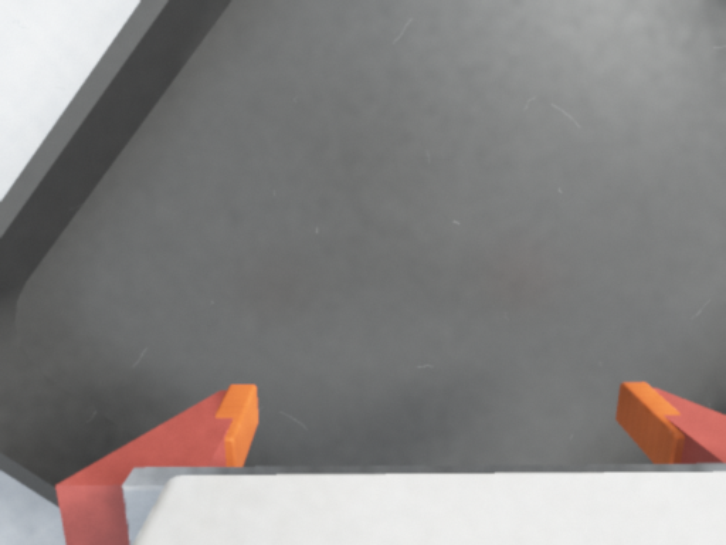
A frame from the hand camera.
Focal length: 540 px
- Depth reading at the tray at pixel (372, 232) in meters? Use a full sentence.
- The distance from the camera to the tray at pixel (372, 232) comes out to 0.171m.
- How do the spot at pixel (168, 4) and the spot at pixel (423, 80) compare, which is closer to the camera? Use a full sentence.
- Of the spot at pixel (423, 80) and the spot at pixel (168, 4), the one nearer the lens is the spot at pixel (168, 4).
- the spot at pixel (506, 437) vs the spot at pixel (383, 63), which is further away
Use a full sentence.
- For the spot at pixel (506, 437) versus the spot at pixel (383, 63), the deeper object is the spot at pixel (506, 437).
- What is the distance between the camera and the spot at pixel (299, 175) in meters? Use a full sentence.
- The camera is separated from the spot at pixel (299, 175) by 0.167m.
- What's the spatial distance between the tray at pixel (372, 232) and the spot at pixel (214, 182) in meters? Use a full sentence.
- Going straight from the tray at pixel (372, 232) to the spot at pixel (214, 182) covers 0.051m.
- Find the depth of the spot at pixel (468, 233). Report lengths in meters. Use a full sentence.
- The image puts the spot at pixel (468, 233) at a depth of 0.172m.
